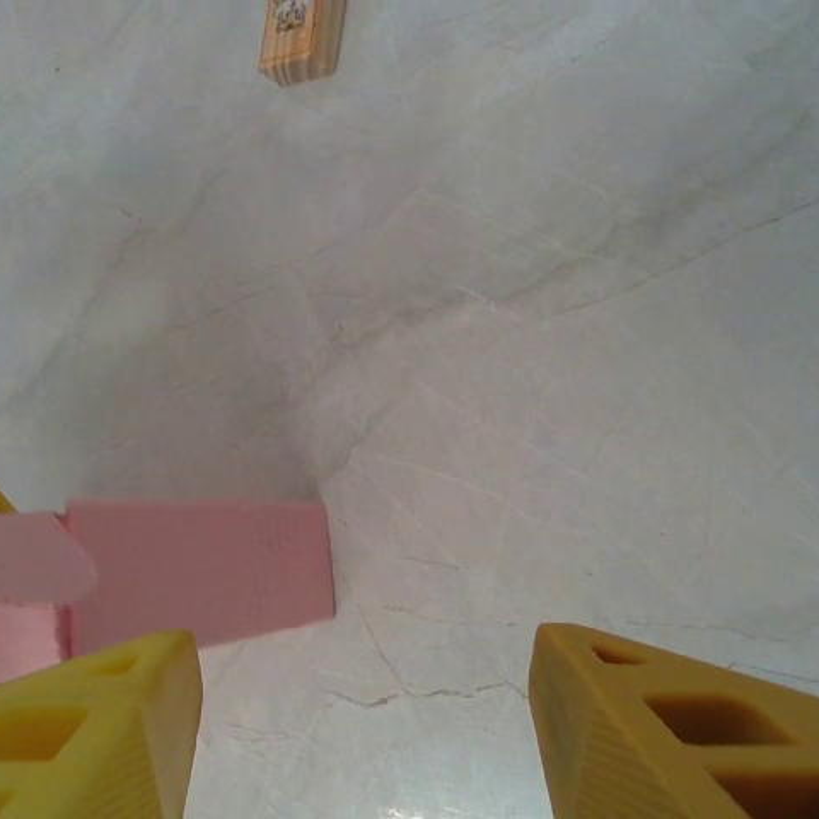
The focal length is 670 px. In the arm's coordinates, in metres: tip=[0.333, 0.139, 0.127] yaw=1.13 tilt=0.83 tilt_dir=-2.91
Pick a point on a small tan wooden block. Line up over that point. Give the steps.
Small tan wooden block: at (301, 43)
Where the gripper would land: (595, 591)
Gap right in the image ≈ -0.089 m
Gap up in the image ≈ 0.199 m
Image right, in the arm's axes = (cos(yaw), sin(yaw)) = (cos(1.13), sin(1.13)) = (0.427, 0.904)
Image up, in the arm's axes = (-sin(yaw), cos(yaw)) = (-0.904, 0.427)
Move = gap right * image right + gap up * image up = -0.089 * (0.427, 0.904) + 0.199 * (-0.904, 0.427) = (-0.218, 0.005) m
Target = tip + move = (0.333, 0.139) + (-0.218, 0.005) = (0.115, 0.144) m
Length of the move = sqrt((-0.218)^2 + 0.005^2) = 0.218 m
Lined up before moving (within 0.02 m)? 0.218 >= 0.02, so no
